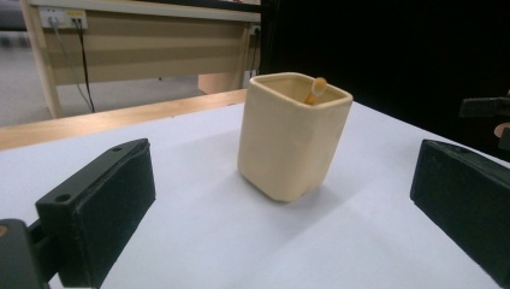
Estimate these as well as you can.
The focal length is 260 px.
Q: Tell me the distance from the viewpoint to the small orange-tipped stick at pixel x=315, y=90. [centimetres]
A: 27 cm.
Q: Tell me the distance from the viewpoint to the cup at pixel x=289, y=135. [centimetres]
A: 23 cm.
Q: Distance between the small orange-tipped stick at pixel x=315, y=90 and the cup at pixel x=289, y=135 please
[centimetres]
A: 7 cm.
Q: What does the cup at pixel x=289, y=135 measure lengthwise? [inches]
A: 6 in.
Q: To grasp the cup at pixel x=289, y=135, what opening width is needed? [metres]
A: 0.10 m.
